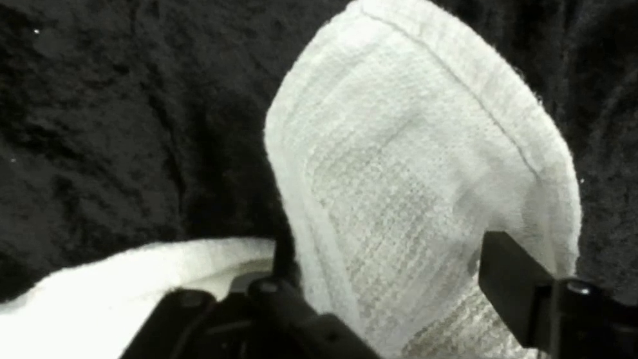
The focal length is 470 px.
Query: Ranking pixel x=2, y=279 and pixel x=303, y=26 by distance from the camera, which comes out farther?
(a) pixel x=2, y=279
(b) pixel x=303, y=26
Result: (a) pixel x=2, y=279
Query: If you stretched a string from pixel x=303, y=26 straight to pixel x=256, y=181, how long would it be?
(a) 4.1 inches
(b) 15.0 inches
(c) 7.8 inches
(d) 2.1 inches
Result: (d) 2.1 inches
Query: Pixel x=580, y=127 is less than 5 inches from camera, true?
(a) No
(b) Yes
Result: (a) No
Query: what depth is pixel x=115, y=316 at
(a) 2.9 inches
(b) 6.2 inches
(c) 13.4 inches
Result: (b) 6.2 inches
